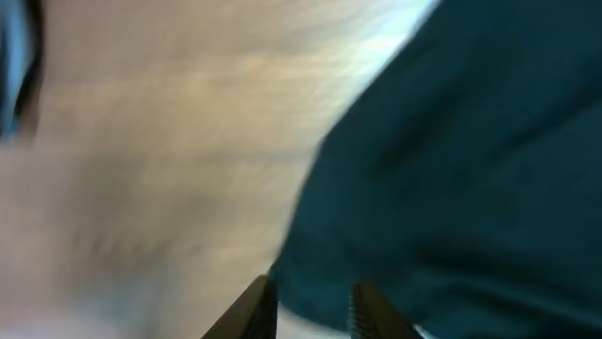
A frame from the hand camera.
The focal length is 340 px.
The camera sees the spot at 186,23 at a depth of 11 inches.
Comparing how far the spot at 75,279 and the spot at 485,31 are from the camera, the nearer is the spot at 485,31.
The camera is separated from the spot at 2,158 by 16 inches.
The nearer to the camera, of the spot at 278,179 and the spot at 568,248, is the spot at 568,248.
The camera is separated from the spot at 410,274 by 10 inches.
